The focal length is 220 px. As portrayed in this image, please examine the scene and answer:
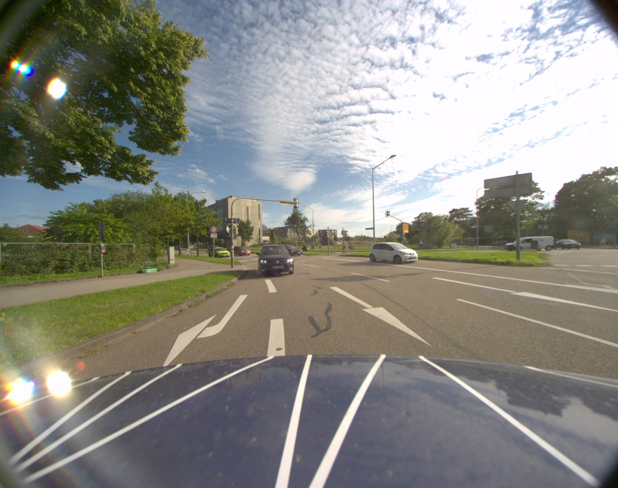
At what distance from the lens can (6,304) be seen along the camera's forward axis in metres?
6.39

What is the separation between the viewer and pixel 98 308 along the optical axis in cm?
601

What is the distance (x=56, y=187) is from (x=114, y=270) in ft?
42.6

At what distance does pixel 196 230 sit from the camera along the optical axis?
2750 centimetres

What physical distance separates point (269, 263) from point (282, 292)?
3.15 meters

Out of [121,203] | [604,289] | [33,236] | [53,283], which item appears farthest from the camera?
[121,203]

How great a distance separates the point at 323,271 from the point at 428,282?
611cm

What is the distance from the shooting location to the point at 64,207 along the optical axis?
49.2 ft

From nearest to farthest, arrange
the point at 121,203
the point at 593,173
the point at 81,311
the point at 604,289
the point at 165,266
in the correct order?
the point at 81,311 → the point at 604,289 → the point at 165,266 → the point at 121,203 → the point at 593,173

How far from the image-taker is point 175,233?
2884 centimetres

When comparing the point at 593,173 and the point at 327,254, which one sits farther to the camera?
the point at 593,173

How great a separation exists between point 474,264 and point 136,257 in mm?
24255

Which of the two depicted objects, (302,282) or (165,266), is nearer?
(302,282)

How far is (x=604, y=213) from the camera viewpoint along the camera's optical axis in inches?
1612

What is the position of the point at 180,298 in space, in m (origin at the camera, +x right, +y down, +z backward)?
(-4.13, 1.65, -6.90)

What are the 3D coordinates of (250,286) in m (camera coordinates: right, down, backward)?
(-2.51, 1.71, -9.20)

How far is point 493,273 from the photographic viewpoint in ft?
32.5

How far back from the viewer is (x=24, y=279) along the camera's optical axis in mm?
10890

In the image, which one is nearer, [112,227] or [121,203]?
[112,227]

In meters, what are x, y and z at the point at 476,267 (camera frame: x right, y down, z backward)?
(9.40, 1.17, -12.25)

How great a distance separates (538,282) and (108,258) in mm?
23601

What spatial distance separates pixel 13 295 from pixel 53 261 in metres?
6.73

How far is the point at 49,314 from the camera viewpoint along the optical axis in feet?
18.2
